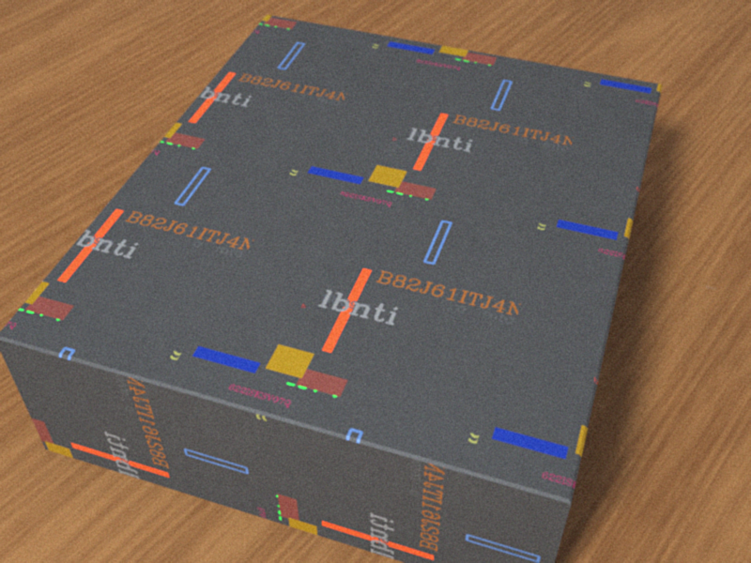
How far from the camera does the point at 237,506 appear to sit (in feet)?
0.950

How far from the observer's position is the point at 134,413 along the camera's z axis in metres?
0.270

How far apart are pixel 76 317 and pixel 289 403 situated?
0.073 metres

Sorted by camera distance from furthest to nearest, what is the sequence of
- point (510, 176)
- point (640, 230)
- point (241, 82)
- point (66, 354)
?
1. point (640, 230)
2. point (241, 82)
3. point (510, 176)
4. point (66, 354)

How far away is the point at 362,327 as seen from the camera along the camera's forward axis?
0.880 ft

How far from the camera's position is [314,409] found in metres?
0.248

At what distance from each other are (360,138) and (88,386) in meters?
0.132

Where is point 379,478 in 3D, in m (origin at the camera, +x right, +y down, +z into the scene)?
(0.001, 0.054, 0.249)

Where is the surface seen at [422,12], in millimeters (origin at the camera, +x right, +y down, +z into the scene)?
(27, -152, 514)

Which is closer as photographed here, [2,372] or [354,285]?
[354,285]

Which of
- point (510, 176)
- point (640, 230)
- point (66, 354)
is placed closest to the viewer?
point (66, 354)

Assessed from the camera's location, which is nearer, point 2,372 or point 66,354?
point 66,354

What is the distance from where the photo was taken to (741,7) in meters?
0.517

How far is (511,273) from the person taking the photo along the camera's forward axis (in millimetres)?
284

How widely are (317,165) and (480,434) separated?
4.91 inches

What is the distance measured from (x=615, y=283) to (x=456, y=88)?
0.378 feet

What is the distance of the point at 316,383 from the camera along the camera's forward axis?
0.254 meters

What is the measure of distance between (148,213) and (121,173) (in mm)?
119

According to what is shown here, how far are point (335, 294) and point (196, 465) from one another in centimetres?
6.8

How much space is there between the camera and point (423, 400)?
25.0cm

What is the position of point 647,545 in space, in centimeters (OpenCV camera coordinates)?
(8.5, 8.2, 28.3)

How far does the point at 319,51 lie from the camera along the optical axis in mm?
375

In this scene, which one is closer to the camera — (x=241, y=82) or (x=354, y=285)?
(x=354, y=285)
